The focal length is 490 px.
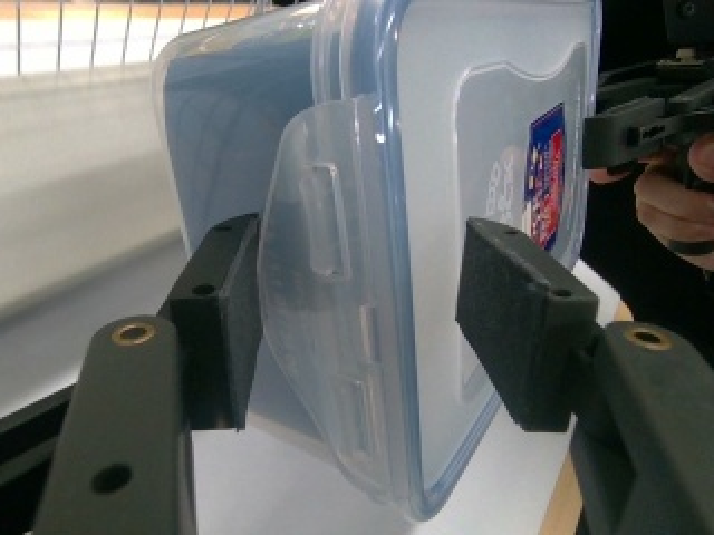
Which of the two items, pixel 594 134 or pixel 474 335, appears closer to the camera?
pixel 474 335

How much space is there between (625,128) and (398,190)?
149 millimetres

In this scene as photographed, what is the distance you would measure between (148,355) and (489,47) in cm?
14.3

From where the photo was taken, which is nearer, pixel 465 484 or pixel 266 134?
pixel 266 134

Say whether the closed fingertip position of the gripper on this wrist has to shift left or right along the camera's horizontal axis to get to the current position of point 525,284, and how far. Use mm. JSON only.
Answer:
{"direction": "right", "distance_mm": 26}

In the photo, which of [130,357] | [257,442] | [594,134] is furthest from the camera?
[257,442]

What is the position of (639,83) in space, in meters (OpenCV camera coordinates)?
(0.141, -0.092, 0.250)

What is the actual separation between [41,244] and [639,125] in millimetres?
274

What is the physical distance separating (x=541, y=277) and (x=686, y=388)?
28mm

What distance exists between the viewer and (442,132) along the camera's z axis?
0.133 meters

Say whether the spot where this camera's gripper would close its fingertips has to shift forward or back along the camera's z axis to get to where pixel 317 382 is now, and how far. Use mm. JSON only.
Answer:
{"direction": "forward", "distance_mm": 20}

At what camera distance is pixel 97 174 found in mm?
271

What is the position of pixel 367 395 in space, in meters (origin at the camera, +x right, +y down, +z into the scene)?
(0.002, 0.033, 0.127)

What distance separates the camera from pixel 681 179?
261 mm

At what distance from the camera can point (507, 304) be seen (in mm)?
93

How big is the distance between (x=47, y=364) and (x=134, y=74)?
237mm

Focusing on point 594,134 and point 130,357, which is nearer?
point 130,357

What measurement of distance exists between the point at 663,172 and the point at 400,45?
0.753ft

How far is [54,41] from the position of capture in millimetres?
335

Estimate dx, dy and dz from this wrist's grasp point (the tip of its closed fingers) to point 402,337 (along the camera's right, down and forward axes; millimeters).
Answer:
(7, 14, 2)

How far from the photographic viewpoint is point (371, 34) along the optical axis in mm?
95

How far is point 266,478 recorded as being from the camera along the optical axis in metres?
0.226

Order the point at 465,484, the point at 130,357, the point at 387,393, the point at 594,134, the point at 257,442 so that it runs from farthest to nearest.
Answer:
1. the point at 465,484
2. the point at 257,442
3. the point at 594,134
4. the point at 387,393
5. the point at 130,357

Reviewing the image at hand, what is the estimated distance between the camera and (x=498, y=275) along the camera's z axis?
0.318 feet

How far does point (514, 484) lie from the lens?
11.77 inches

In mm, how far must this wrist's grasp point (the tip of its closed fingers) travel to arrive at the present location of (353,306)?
9

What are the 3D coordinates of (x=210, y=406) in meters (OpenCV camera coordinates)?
(-0.026, 0.024, 0.083)
